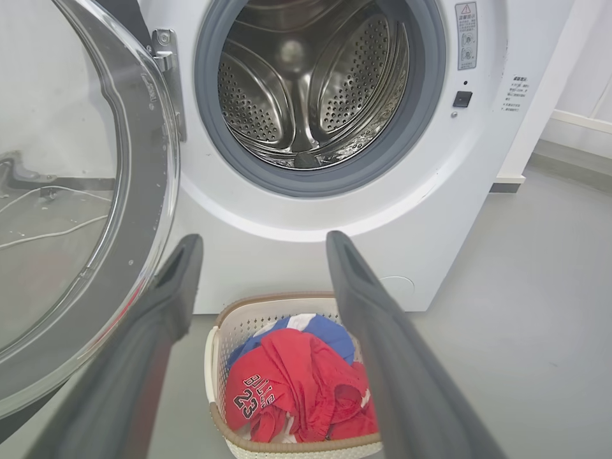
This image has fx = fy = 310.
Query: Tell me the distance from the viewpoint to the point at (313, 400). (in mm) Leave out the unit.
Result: 470
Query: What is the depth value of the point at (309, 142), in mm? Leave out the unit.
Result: 867
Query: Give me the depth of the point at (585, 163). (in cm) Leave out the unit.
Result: 161.0
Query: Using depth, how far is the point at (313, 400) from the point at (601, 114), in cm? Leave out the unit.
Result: 197.9
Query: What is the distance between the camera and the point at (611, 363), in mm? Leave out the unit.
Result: 707
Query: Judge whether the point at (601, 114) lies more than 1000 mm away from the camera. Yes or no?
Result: Yes.
